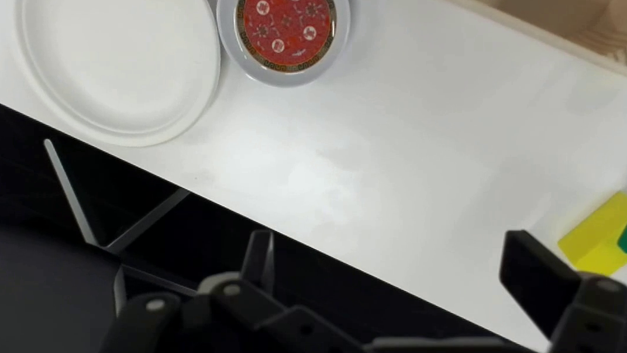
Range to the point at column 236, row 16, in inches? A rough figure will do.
The depth is 11in.
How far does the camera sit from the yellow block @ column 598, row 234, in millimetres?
That's 312mm.
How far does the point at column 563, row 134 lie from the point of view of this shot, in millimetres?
Maybe 304mm.
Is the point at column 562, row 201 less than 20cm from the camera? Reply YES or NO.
NO
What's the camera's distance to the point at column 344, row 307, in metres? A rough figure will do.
1.30m.
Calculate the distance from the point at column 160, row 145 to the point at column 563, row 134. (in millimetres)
About 297mm apart.
